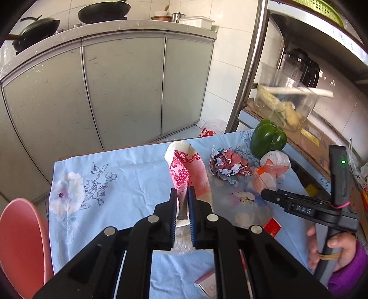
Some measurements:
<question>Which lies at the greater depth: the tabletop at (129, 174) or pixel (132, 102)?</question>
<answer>The more distant is pixel (132, 102).</answer>
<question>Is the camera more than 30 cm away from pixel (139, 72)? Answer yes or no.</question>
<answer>Yes.</answer>
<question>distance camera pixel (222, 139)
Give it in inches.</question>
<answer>I'd estimate 12.1 in.</answer>
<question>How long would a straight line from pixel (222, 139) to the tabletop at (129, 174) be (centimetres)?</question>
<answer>That's roughly 20.8 cm.</answer>
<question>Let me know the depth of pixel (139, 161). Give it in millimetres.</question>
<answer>That's 244 mm.</answer>
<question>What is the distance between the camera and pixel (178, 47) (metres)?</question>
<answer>Its depth is about 0.588 m.</answer>
